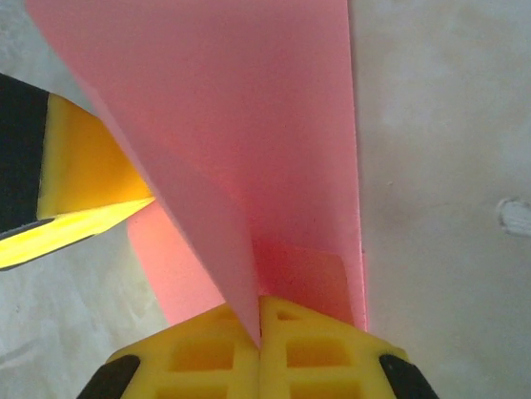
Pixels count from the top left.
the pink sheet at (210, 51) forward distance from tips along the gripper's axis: 6.0 centimetres
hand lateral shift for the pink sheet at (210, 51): 1.5 centimetres left
